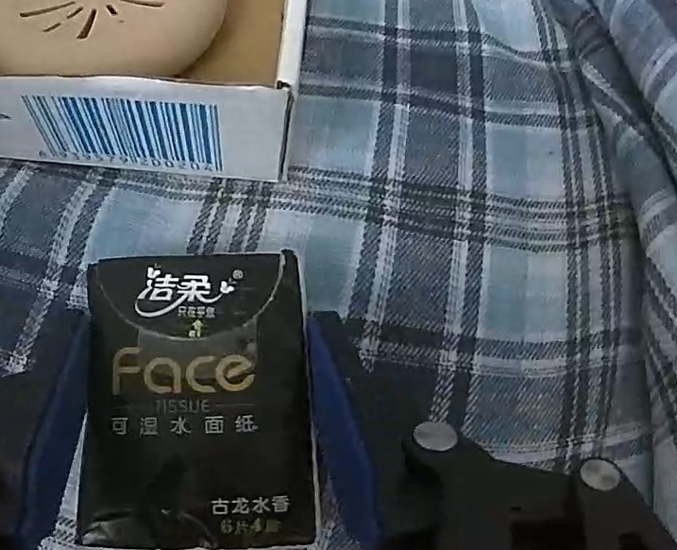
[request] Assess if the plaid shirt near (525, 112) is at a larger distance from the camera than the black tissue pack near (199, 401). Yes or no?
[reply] yes
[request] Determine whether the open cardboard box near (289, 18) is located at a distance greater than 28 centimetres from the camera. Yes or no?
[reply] no
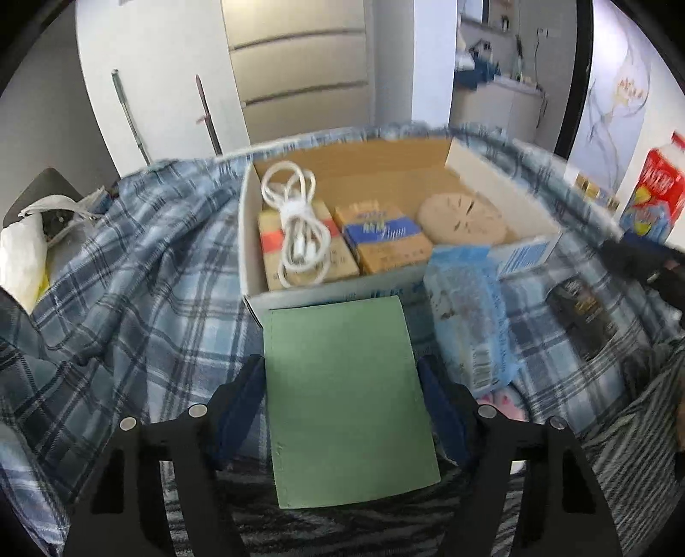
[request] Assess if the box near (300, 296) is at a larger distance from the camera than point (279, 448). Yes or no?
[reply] yes
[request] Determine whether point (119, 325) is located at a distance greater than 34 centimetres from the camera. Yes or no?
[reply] no
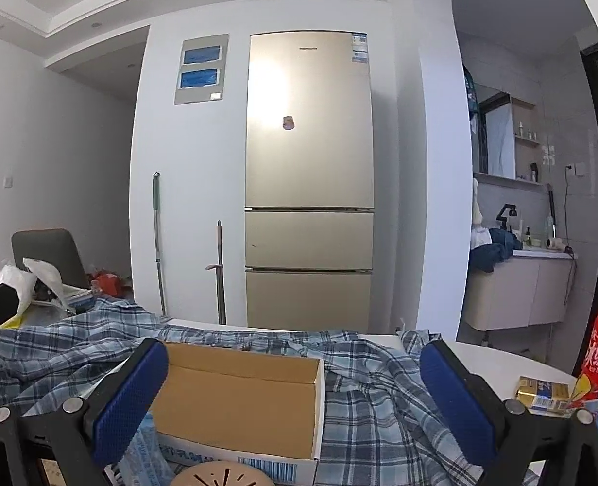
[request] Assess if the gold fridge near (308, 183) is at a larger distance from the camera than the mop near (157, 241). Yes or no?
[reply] no
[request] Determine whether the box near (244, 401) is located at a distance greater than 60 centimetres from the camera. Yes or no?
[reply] no
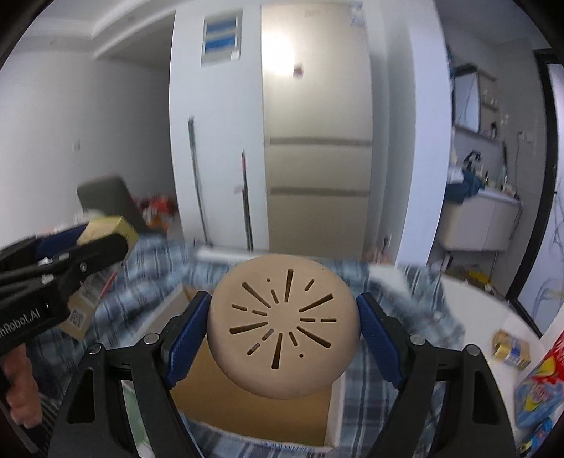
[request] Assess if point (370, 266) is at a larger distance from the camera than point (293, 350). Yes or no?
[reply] yes
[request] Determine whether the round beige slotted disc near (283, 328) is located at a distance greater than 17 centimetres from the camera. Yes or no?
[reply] no
